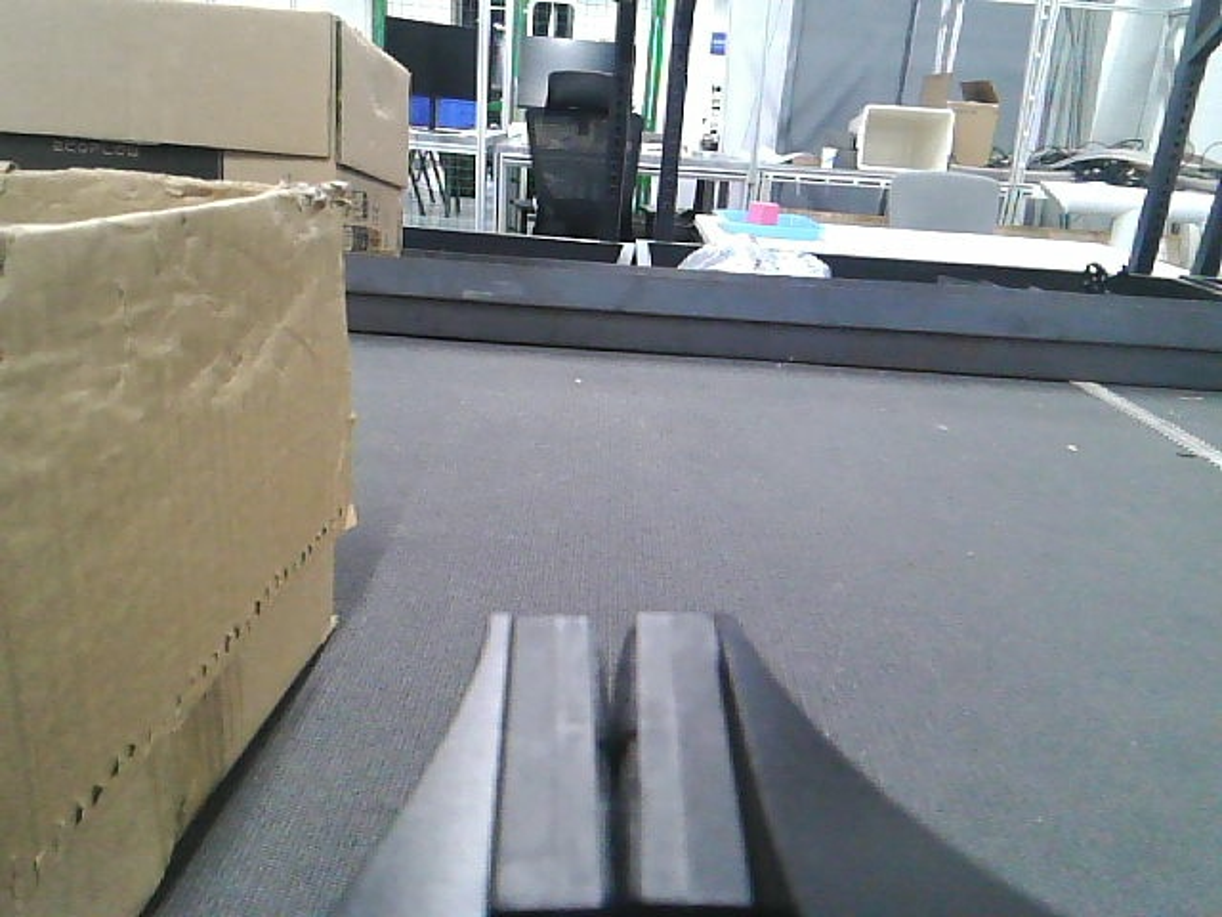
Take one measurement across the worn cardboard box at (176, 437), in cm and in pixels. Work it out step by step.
Real span ≈ 24.6 cm
Edges: (176, 178), (176, 841)
Apparent span = 841 − 178 = 663 px
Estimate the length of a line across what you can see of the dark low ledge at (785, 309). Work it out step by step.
Real span ≈ 8.3 cm
Edges: (782, 359), (787, 279)
Apparent span = √((787 − 782)² + (359 − 279)²) = 80 px
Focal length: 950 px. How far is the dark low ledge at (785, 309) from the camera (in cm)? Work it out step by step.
Distance from the camera = focal length × real span ÷ apparent span = 950 × 8.3 ÷ 80 = 98.6 cm
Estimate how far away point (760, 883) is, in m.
0.073
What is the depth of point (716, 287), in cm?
95.5
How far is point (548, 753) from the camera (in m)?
0.087
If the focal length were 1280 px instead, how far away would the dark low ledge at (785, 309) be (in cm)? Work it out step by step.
Distance from the camera = focal length × real span ÷ apparent span = 1280 × 8.3 ÷ 80 = 132.8 cm
